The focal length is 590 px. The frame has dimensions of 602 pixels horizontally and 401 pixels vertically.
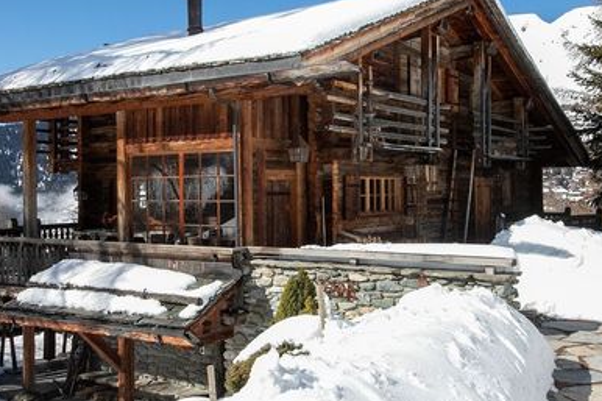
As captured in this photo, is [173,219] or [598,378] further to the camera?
[173,219]

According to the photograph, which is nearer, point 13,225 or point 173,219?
point 173,219

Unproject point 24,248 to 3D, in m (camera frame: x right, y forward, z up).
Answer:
(-5.45, 11.74, -0.94)

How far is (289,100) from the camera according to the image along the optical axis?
1168cm

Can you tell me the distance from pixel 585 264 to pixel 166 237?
26.4ft

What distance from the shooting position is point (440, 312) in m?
5.47

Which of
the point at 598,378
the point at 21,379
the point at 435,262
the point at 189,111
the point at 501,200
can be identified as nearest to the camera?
the point at 598,378

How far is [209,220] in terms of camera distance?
36.9 ft

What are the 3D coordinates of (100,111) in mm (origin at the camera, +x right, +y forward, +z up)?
(-3957, 11631, 1764)

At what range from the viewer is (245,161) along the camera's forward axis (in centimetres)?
1015

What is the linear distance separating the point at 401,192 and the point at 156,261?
21.3 feet

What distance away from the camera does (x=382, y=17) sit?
10.5 metres

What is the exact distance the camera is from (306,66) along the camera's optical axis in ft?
28.2

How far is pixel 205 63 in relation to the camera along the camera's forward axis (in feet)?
30.5

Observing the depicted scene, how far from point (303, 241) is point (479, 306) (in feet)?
19.8

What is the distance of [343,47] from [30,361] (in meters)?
9.11

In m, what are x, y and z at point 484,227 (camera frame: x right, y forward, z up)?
(5.55, 17.79, -0.79)

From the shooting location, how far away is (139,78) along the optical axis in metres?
9.96

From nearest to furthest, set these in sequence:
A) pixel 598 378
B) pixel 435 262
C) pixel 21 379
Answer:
pixel 598 378
pixel 435 262
pixel 21 379

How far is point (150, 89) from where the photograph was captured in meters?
9.87

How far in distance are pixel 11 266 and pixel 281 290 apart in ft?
19.3

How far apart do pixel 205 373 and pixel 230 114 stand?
16.9 feet
